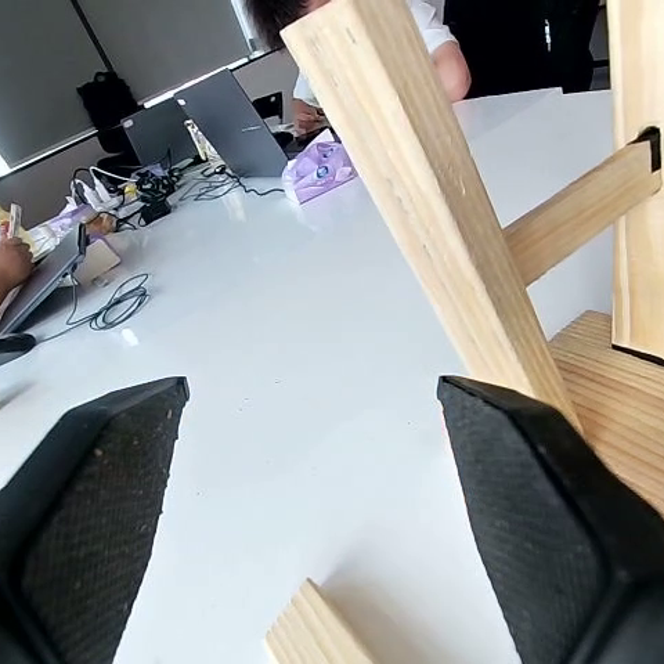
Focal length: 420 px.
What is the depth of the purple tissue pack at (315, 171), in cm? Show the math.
True span ~ 7.7 cm
Edges: (305, 150), (326, 191)
Span in pixels = sqrt((326 - 305)**2 + (191 - 150)**2) = 46 px
Distance from the camera = focal length * true span / span in pixels = 420 * 7.7 / 46 = 70.3 cm
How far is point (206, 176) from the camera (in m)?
1.260
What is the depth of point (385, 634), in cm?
19.7
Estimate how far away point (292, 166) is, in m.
0.740
